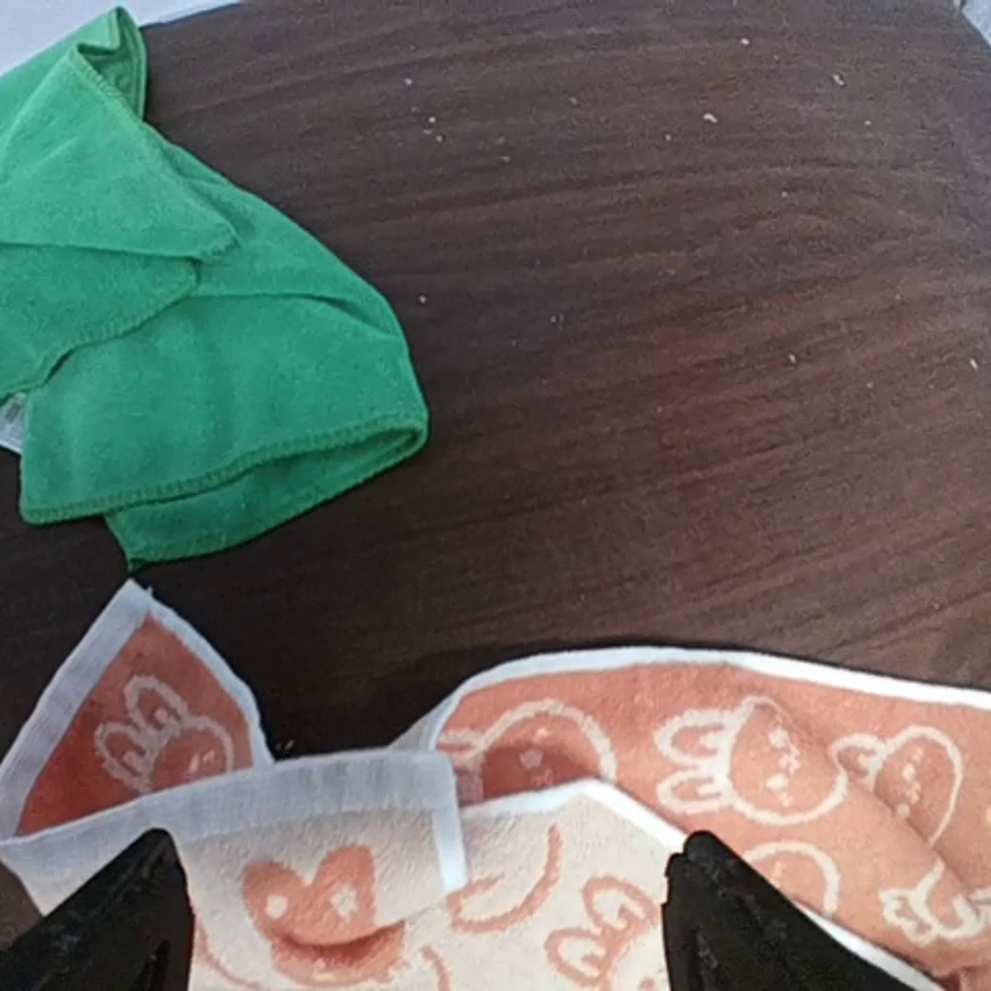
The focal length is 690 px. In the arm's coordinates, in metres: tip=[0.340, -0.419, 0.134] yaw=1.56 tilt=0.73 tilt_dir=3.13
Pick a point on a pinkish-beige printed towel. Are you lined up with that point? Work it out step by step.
Pinkish-beige printed towel: pixel (488, 851)
Going straight down, the gripper lands at: (424, 820)
Offset right in the image ≈ 0.020 m
Offset up in the image ≈ -0.018 m
Image right, in the arm's axes = (cos(yaw), sin(yaw)) = (cos(1.56), sin(1.56)) = (0.011, 1.000)
Image up, in the arm's axes = (-sin(yaw), cos(yaw)) = (-1.000, 0.011)
Move = offset right · image right + offset up · image up = 0.020 · (0.011, 1.000) + (-0.018) · (-1.000, 0.011) = (0.018, 0.020) m
Goal = tip + move = (0.340, -0.419) + (0.018, 0.020) = (0.358, -0.399) m
Length of the move = √(0.018² + 0.020²) = 0.027 m
Lined up (within 0.02 m)? 0.027 ≥ 0.02, so no
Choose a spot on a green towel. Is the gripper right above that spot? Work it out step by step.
Green towel: pixel (217, 380)
Going straight down, the gripper lands at: (424, 820)
Offset right in the image ≈ -0.073 m
Offset up in the image ≈ 0.138 m
Image right, in the arm's axes = (cos(yaw), sin(yaw)) = (cos(1.56), sin(1.56)) = (0.011, 1.000)
Image up, in the arm's axes = (-sin(yaw), cos(yaw)) = (-1.000, 0.011)
Move = offset right · image right + offset up · image up = -0.073 · (0.011, 1.000) + 0.138 · (-1.000, 0.011) = (-0.139, -0.071) m
Goal = tip + move = (0.340, -0.419) + (-0.139, -0.071) = (0.201, -0.490) m
Length of the move = √((-0.139)² + (-0.071)²) = 0.156 m
Lined up (within 0.02 m)? 0.156 ≥ 0.02, so no
